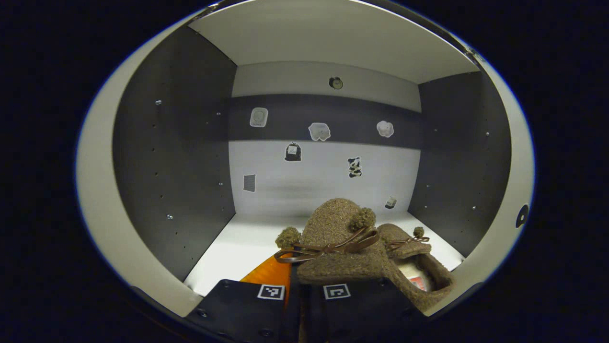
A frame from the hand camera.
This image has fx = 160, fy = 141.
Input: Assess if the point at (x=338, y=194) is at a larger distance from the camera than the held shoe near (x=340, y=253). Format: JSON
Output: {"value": true}
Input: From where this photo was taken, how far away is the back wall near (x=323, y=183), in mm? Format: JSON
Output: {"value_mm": 343}
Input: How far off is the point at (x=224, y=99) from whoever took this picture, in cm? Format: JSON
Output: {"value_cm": 24.8}
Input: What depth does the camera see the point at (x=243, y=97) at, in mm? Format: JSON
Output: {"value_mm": 272}
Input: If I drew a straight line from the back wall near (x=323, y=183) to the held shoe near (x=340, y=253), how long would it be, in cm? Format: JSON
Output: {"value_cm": 24.6}
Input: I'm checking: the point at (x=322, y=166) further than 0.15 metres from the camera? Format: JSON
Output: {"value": true}
